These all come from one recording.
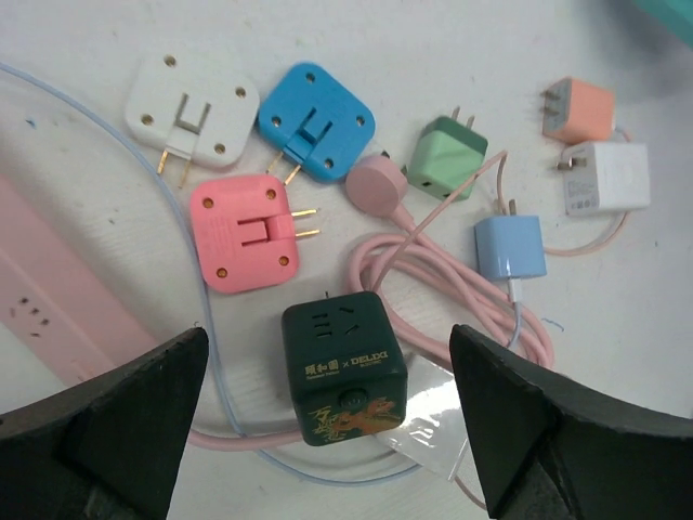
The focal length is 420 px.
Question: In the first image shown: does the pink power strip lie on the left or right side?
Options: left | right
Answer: left

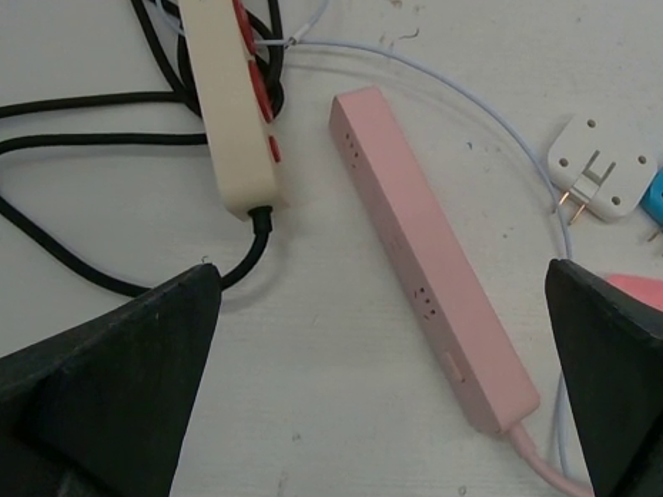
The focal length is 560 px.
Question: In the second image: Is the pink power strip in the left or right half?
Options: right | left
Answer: right

